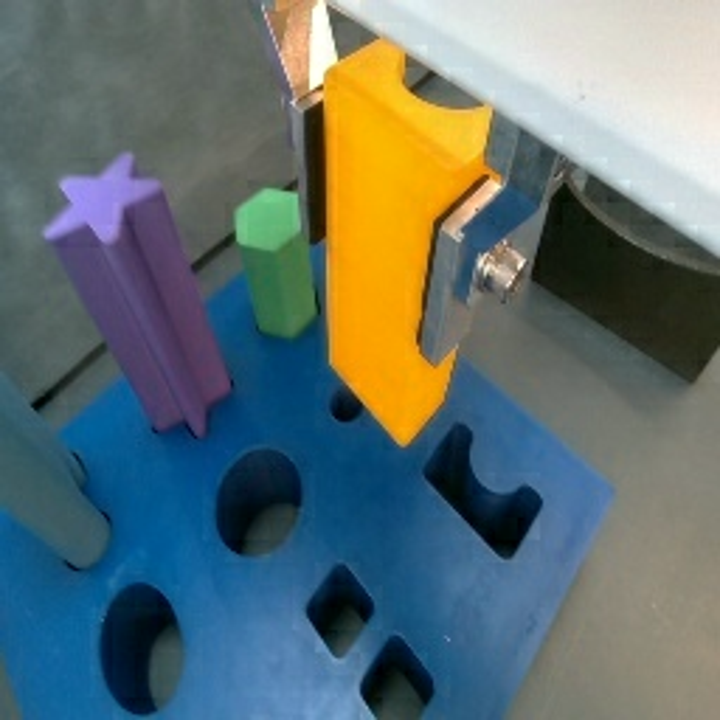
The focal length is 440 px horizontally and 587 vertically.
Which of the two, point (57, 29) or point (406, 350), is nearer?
point (406, 350)

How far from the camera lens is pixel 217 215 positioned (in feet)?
1.218

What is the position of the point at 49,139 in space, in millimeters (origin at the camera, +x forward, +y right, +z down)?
(313, -217, -121)

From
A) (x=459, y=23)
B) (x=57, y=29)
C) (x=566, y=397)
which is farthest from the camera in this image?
(x=57, y=29)

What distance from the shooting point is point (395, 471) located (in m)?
0.216

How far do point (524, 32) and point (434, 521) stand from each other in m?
0.163

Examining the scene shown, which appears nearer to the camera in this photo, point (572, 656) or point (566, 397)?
point (572, 656)

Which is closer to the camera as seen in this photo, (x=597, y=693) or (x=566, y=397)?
(x=597, y=693)

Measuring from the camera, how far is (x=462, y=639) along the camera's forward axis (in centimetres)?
17.9

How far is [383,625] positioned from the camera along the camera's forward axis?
183 millimetres

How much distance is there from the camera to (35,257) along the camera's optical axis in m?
0.307

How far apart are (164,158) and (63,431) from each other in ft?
0.614

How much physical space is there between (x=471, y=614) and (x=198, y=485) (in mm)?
136

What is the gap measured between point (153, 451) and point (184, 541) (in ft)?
0.148

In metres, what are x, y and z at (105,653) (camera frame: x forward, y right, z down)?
(0.190, -0.107, 0.095)

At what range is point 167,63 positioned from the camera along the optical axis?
35.2 cm

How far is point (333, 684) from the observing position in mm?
174

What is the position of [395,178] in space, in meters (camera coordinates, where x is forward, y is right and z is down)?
(0.122, 0.012, -0.038)

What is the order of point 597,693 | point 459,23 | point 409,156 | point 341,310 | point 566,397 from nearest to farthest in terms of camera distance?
point 459,23 → point 409,156 → point 341,310 → point 597,693 → point 566,397

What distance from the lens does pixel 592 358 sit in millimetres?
301

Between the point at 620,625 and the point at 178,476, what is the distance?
23.2cm

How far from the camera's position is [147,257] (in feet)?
0.580

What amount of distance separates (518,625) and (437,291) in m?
0.121
